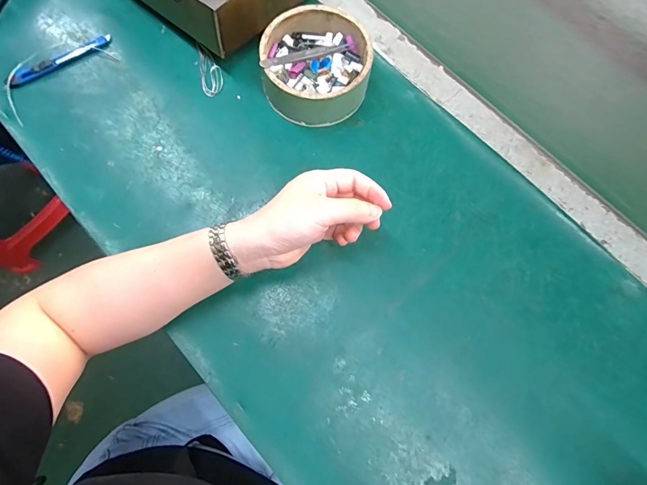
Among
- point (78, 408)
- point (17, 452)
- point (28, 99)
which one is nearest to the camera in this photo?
point (17, 452)

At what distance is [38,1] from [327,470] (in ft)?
2.174

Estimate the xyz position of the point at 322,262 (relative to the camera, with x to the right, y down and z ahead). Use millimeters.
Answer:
(-2, 21, 400)

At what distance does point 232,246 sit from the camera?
1.042 feet

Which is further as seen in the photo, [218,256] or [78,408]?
[78,408]

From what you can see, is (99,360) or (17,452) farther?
(99,360)

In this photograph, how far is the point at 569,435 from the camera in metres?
0.369

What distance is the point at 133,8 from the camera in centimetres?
47.5

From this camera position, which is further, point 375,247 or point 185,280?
point 375,247

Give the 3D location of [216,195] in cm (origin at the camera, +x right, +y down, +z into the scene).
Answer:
(-11.7, -5.2, 41.4)

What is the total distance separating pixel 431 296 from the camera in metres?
0.398

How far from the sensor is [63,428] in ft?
3.274

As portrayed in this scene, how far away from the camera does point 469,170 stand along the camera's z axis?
43.2 cm

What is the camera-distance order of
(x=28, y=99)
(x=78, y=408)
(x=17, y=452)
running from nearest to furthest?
(x=17, y=452)
(x=28, y=99)
(x=78, y=408)

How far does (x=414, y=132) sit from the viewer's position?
0.445m

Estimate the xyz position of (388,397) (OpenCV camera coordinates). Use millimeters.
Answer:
(62, 148, 371)

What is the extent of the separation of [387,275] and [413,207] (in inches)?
3.25

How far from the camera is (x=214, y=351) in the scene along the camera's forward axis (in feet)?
1.210

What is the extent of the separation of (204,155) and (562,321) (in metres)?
0.418

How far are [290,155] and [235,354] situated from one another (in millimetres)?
221

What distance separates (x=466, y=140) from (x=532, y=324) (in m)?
0.209

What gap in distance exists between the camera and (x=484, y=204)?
0.426m

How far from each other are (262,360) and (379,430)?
5.04 inches
